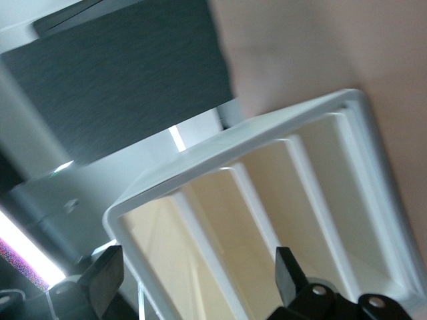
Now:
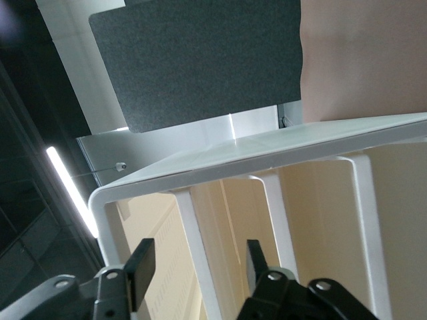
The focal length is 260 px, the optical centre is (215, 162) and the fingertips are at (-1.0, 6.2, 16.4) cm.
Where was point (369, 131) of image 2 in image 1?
[293, 116]
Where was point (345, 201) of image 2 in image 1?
[291, 170]
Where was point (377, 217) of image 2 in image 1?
[317, 181]
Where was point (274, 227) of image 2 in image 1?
[253, 206]
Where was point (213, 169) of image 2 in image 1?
[193, 170]
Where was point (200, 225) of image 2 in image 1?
[197, 217]
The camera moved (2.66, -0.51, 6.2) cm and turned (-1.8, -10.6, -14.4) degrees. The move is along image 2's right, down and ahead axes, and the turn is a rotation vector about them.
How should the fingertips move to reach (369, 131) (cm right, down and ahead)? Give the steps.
Match in image 1: (293, 116)
Lens distortion: small, but the shift is too small to rely on once the turn is undone
Depth ≈ 17.6 cm
Right of the camera ≈ 10.6 cm
Down from the camera ≈ -2.1 cm
Offset = (right, down, depth) − fingertips = (10.6, -2.1, 17.6) − (-1.0, 6.2, 16.4) = (11.6, -8.3, 1.2) cm
Between the fingers? no
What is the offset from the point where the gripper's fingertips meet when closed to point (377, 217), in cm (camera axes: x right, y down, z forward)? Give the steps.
Match in image 1: (317, 181)
Lens distortion: small
Without the rotation = (317, 181) rotated by (1.8, 10.6, 14.4) degrees = (369, 208)
Parallax in y = 208 − 217 = -9 px, too small to triangulate
Depth ≈ 19.3 cm
Right of the camera ≈ 12.2 cm
Down from the camera ≈ 4.1 cm
Offset = (right, down, depth) − fingertips = (12.2, 4.1, 19.3) − (-1.0, 6.2, 16.4) = (13.2, -2.1, 2.9) cm
Between the fingers? no
